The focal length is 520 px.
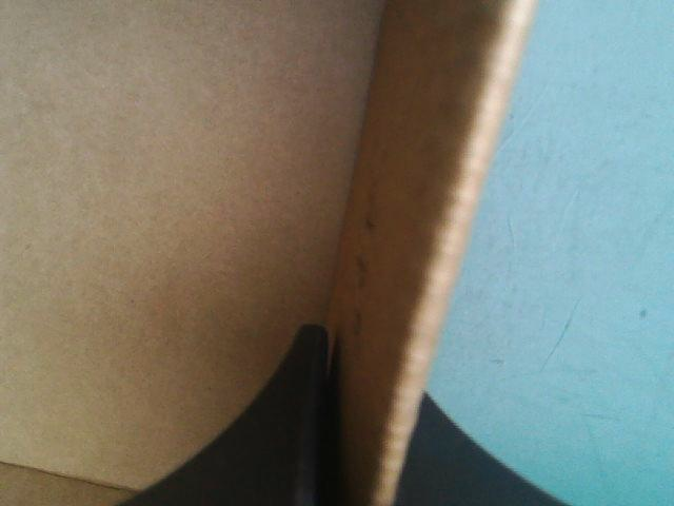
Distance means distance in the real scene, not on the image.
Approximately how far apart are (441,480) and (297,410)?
26 millimetres

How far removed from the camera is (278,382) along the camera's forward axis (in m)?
0.092

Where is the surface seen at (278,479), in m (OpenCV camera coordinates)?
(-0.007, 0.031, 0.064)

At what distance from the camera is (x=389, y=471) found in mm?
66

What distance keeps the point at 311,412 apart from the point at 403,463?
0.020 meters

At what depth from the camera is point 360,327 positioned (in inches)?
3.58

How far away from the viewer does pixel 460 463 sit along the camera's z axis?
69 mm

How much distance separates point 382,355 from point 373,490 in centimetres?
1.7

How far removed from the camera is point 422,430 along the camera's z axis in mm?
77

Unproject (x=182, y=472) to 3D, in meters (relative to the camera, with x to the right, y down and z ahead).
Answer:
(-0.019, 0.030, 0.065)

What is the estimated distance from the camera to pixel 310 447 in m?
0.074

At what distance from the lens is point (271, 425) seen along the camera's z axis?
0.257 ft

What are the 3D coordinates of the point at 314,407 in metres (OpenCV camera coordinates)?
(-0.004, 0.029, 0.085)

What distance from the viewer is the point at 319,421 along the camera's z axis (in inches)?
3.46

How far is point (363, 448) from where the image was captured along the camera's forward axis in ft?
0.240
